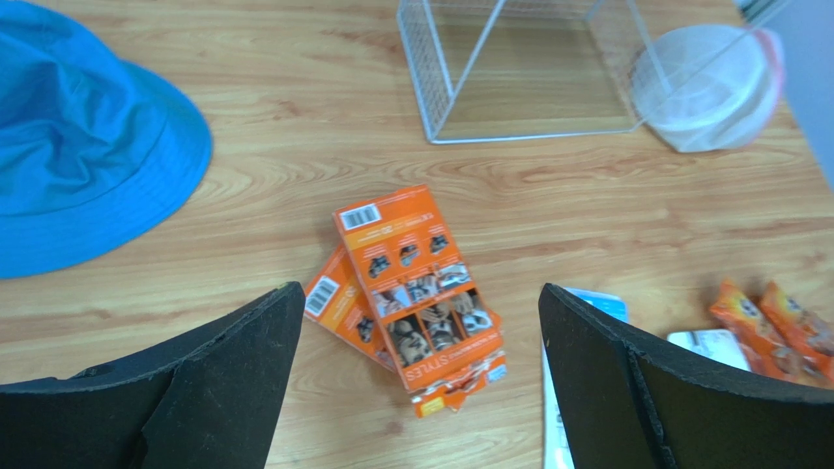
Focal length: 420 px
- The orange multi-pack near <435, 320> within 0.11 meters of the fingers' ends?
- no
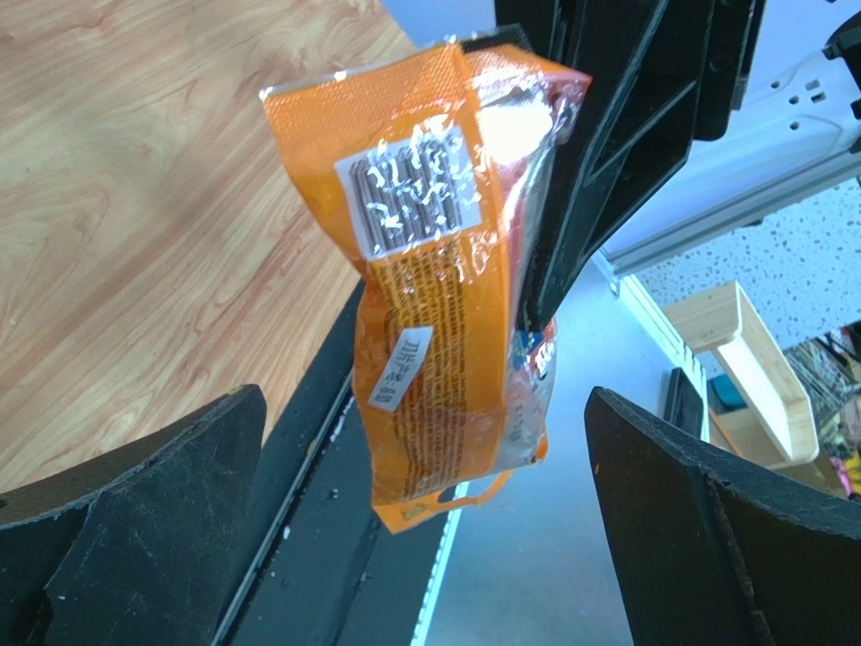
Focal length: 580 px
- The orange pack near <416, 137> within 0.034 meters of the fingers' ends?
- no
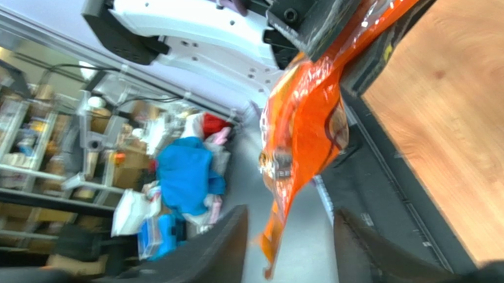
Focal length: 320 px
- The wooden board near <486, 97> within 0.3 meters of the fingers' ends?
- no
